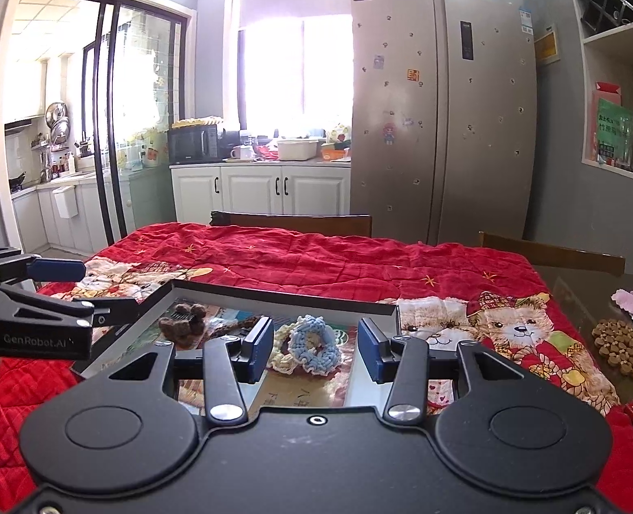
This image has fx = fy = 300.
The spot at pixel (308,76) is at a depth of 197 cm.
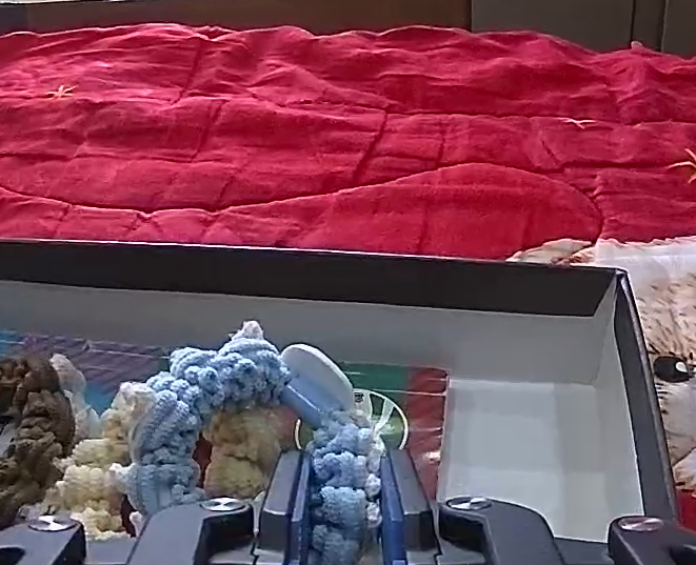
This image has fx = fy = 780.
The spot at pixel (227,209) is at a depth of 31 cm.
